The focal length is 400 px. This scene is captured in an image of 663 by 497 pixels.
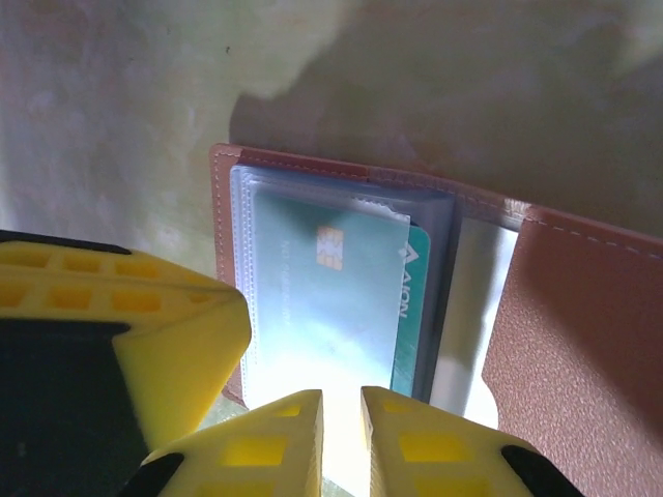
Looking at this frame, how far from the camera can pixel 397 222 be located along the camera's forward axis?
0.09m

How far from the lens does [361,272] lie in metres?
0.10

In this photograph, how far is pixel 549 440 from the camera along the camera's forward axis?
0.315ft

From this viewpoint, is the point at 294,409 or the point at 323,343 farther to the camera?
the point at 323,343

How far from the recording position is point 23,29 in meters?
0.18

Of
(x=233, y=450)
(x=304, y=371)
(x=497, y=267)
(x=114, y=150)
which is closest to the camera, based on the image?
(x=233, y=450)

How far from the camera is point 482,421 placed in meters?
0.11

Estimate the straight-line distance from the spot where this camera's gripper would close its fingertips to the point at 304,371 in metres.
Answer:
0.03

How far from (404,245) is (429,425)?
0.126 feet

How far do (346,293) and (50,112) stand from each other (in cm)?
18.4

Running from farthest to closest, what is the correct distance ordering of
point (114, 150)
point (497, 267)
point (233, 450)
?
point (114, 150) → point (497, 267) → point (233, 450)

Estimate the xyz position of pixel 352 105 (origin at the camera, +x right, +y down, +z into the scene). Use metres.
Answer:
(0.005, -0.038, 0.106)

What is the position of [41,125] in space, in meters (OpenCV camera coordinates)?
(-0.148, -0.063, 0.202)

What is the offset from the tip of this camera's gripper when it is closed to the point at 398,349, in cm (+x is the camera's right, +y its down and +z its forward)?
(1.4, -1.1, 0.9)

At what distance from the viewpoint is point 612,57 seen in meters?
0.07

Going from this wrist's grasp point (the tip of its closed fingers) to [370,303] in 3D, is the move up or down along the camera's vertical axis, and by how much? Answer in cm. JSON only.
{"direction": "up", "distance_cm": 2.3}

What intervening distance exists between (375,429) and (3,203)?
299mm

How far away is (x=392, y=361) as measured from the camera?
0.341ft

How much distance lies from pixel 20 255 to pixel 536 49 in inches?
4.83

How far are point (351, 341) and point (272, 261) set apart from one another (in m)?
0.03

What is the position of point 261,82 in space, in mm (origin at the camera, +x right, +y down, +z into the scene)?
(-22, -50, 120)

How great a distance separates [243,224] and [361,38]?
6.0 cm

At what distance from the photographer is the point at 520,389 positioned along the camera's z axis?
97 mm

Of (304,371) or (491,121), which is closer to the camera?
(491,121)

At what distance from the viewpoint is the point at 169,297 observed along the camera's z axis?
0.09 metres

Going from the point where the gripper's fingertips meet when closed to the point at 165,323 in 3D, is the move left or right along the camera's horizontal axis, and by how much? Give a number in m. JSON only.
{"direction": "left", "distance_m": 0.036}

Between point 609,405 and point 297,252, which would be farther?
point 297,252
